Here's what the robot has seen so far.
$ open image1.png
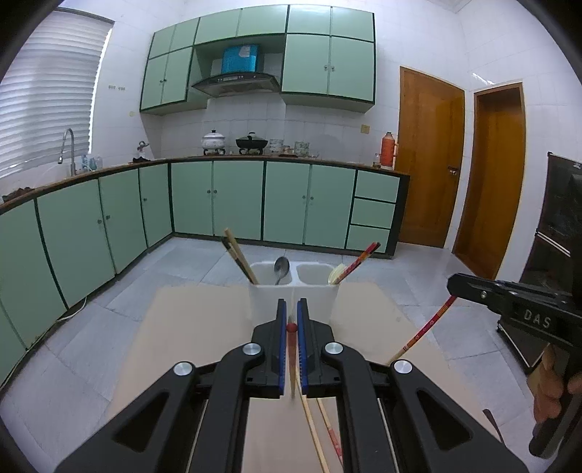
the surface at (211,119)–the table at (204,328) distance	2.38 m
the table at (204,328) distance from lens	0.38 m
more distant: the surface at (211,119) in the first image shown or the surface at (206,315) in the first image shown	the surface at (211,119) in the first image shown
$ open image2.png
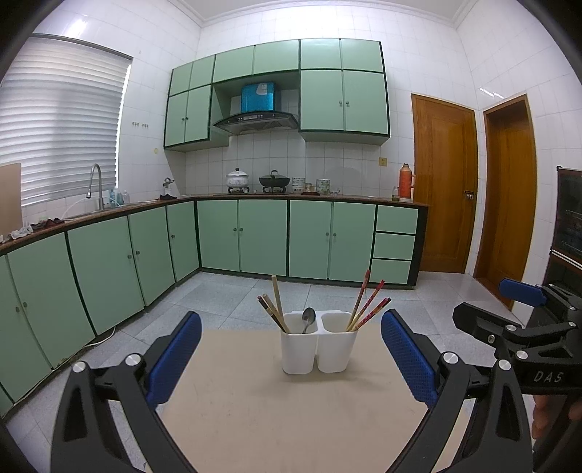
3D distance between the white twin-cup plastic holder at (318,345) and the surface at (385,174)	2.15 m
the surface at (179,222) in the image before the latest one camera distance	1.98 m
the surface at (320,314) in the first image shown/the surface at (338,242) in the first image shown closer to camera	the surface at (320,314) in the first image shown
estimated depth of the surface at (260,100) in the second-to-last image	1.93 m
